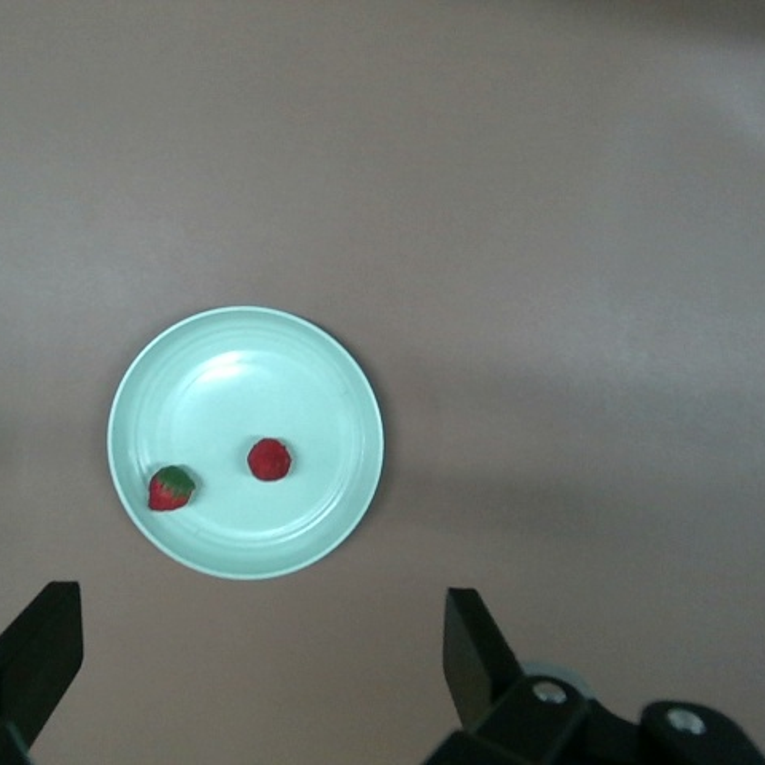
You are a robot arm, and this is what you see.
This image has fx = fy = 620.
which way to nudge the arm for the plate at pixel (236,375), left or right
My answer: left.
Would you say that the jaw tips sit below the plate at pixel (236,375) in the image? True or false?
True.
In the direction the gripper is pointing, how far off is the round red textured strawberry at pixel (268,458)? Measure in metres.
About 0.281 metres along the axis.
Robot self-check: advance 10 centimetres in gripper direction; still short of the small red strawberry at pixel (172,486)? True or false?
true
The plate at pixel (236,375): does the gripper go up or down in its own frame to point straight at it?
The gripper should go up.
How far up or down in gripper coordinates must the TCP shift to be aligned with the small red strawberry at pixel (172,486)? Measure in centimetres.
Go 3.3 centimetres down.
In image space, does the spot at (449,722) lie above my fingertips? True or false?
False.
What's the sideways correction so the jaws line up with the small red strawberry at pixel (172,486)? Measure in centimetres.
8.4 centimetres to the left.
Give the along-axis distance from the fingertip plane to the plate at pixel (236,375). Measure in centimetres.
29.9 centimetres along the approach axis.
